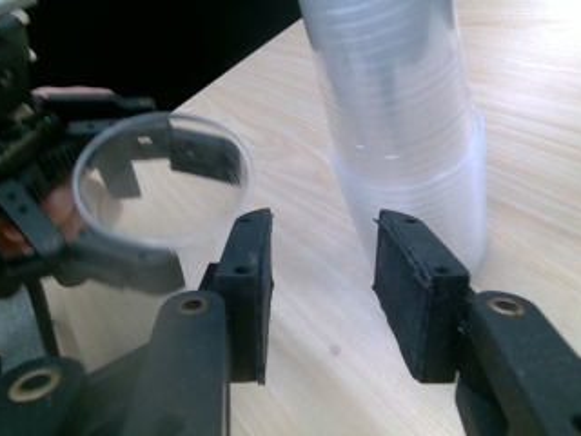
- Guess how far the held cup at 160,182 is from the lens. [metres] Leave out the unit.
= 0.420
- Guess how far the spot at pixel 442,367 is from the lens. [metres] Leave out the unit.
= 0.073
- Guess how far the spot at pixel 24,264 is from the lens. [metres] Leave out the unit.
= 0.155
